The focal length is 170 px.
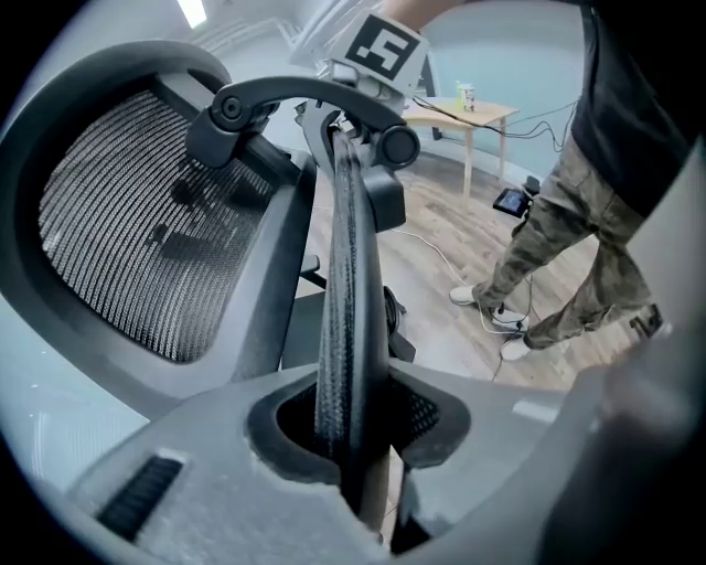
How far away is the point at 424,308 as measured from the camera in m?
0.99

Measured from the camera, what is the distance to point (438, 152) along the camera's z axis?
1.72m

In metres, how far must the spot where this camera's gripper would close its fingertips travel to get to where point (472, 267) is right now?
1.19

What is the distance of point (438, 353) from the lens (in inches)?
33.00

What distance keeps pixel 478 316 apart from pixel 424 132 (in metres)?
2.62

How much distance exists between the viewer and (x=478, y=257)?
3.271ft

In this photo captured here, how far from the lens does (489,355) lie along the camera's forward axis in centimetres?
72.0

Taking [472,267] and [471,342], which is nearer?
[471,342]

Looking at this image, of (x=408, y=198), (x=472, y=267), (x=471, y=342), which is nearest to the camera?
(x=471, y=342)

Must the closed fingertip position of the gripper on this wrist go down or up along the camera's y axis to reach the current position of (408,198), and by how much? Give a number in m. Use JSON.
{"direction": "up", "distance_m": 0.854}

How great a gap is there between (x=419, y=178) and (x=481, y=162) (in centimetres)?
77.1

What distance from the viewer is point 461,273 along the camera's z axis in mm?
999

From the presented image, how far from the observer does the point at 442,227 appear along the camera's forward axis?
120.9cm

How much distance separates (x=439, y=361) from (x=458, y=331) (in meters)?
0.20

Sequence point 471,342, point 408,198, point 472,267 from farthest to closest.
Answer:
point 408,198, point 472,267, point 471,342

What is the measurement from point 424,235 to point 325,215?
112.3 cm

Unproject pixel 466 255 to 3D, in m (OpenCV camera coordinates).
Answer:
(0.793, -0.167, 1.038)

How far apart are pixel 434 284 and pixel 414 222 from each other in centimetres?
60.0

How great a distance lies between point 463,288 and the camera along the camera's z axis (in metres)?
0.94

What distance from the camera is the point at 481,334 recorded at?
789 mm

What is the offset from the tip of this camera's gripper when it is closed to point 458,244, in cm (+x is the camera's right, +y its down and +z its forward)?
(76.5, -31.0, 98.7)

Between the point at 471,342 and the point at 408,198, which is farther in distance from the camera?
the point at 408,198

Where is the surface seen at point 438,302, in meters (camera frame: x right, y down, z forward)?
(0.534, 0.149, 0.973)

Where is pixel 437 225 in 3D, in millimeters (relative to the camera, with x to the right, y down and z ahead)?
(683, -436, 1239)

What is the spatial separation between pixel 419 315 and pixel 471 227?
2.683ft
